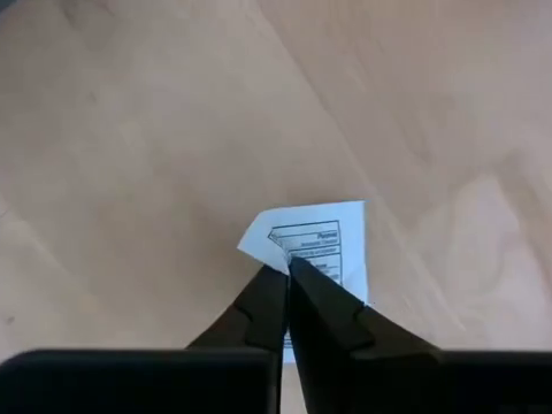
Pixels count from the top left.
Tell me the distance from the viewpoint to the bare wooden table at (107,173).
That's 0.11 m.
For this image, determine the depth of pixel (169,17).
0.10 m.
Can you tell how far pixel (101,40) is from the camera?
The camera is 0.10 m from pixel (101,40).
